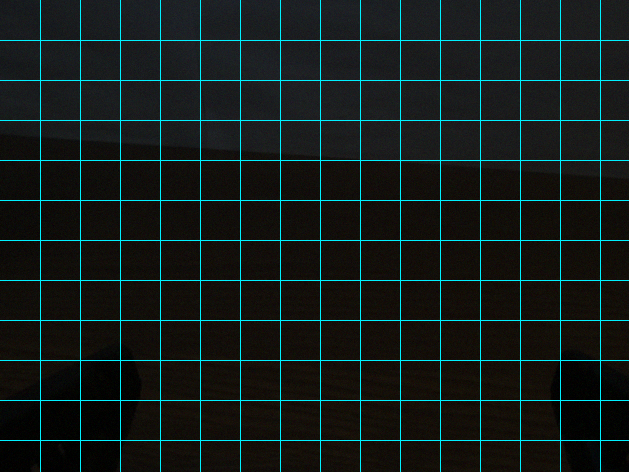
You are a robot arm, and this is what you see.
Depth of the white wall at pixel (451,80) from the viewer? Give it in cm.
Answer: The camera sees the white wall at pixel (451,80) at a depth of 56.1 centimeters.
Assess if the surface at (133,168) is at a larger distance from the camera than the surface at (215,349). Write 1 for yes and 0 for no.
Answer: 1
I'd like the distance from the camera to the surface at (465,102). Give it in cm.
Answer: The image puts the surface at (465,102) at a depth of 57.5 centimeters.
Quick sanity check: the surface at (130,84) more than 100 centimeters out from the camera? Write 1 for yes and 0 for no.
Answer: 0
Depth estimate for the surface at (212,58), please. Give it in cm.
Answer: From the lens, the surface at (212,58) is about 58.5 centimeters away.
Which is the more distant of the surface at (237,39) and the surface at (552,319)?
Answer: When the surface at (237,39) and the surface at (552,319) are compared by camera distance, the farther is the surface at (237,39).
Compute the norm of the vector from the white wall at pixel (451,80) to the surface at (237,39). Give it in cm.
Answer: The white wall at pixel (451,80) and the surface at (237,39) sit about 28.6 centimeters from each other.
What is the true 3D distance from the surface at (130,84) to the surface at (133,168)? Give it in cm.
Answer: Measured point to point, the surface at (130,84) and the surface at (133,168) are 12.6 centimeters apart.
